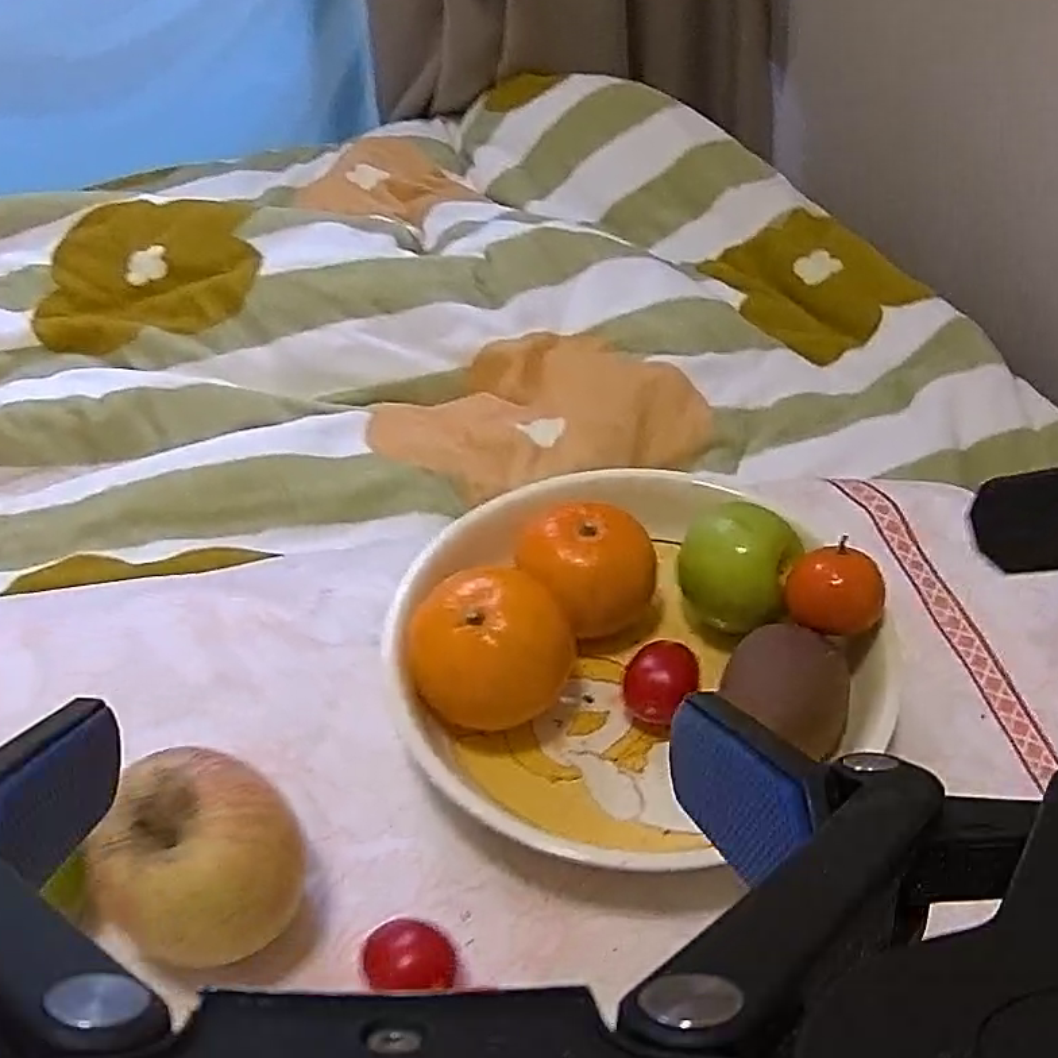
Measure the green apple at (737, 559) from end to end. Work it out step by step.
Real size ≈ 5.3 cm
Edges: (714, 629), (756, 504)
Apparent size = √((756 − 714)² + (629 − 504)²) = 132 px
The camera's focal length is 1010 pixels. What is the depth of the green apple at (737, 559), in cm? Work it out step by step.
Distance = focal length × real size / apparent size = 1010 × 5.3 / 132 = 40.6 cm
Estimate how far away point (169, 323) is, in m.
0.968
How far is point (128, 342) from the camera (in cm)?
96.7
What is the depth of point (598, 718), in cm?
37.9
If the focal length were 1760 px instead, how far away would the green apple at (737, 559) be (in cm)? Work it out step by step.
Distance = focal length × real size / apparent size = 1760 × 5.3 / 132 = 70.7 cm
